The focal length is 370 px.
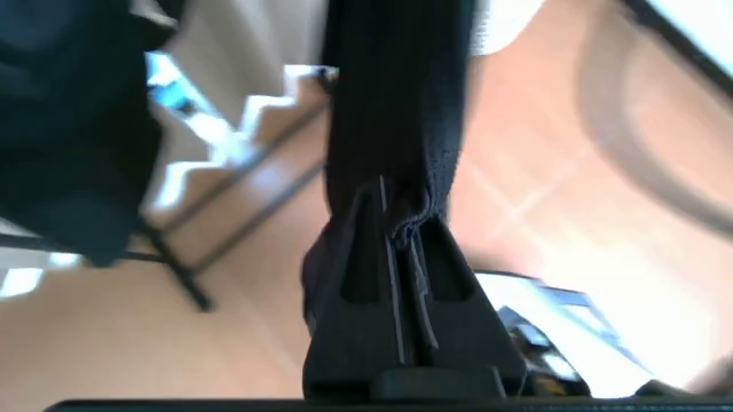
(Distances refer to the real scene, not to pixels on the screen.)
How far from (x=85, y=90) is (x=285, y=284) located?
0.862 meters

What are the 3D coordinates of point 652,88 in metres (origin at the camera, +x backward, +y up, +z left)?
(-1.282, 0.398, -0.992)

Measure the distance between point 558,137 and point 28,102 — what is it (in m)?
1.325

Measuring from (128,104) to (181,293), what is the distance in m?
0.858

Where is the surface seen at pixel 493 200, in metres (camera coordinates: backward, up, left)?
(-1.206, 0.013, -0.416)

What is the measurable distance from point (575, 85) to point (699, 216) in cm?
57.0

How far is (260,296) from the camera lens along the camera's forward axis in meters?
1.157

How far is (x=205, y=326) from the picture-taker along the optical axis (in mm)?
1140

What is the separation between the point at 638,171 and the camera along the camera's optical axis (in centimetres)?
121.7

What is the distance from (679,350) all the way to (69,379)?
1.808 meters

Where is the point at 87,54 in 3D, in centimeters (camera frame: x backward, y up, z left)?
(-38.2, 15.3, 28.0)

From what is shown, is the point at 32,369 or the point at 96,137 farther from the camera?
the point at 32,369

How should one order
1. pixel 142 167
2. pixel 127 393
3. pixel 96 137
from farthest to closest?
pixel 127 393, pixel 142 167, pixel 96 137

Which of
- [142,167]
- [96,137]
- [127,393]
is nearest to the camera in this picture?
[96,137]

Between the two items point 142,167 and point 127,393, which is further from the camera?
point 127,393

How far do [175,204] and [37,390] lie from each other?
2.189 feet

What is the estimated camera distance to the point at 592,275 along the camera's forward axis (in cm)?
114.8

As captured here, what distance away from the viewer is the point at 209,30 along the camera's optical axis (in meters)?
0.876

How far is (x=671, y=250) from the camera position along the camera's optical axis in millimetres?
1160

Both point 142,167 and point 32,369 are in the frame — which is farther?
point 32,369

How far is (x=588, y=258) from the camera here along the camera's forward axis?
1.159 m

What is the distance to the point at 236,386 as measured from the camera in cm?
110.3

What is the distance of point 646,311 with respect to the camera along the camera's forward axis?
3.682 ft
